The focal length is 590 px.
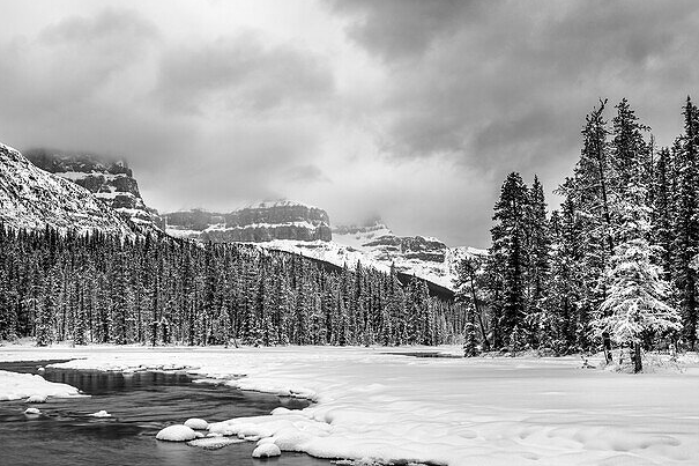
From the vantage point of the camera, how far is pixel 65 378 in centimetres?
4113

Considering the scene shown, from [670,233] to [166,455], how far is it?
38.6 metres

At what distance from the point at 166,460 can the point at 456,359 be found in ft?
137

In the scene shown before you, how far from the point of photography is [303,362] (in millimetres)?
49016

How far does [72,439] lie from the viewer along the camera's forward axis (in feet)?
55.3

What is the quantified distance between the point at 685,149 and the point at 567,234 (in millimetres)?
10460

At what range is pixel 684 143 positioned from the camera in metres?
46.6

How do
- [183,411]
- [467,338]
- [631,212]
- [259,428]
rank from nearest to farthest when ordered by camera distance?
[259,428], [183,411], [631,212], [467,338]

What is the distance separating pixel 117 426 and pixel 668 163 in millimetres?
43874

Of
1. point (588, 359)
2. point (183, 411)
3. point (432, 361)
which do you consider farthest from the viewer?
point (432, 361)

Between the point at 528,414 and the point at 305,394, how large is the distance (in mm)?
12770

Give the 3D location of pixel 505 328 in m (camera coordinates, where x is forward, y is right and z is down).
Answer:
(50.72, 13.57, 8.48)

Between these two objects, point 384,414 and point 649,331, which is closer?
point 384,414

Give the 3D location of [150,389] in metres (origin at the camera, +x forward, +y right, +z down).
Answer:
(32.98, -11.44, 9.03)

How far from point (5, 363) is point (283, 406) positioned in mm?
45944

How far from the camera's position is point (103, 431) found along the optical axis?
1833 cm

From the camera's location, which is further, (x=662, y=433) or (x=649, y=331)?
(x=649, y=331)

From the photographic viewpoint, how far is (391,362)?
4828 cm

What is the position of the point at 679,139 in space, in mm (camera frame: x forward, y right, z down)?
(48394, 26502, -7313)

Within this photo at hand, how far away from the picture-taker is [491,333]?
55499 millimetres

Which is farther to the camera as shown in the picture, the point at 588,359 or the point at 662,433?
the point at 588,359

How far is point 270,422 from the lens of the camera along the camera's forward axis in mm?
17488

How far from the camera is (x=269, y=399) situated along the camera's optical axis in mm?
25879
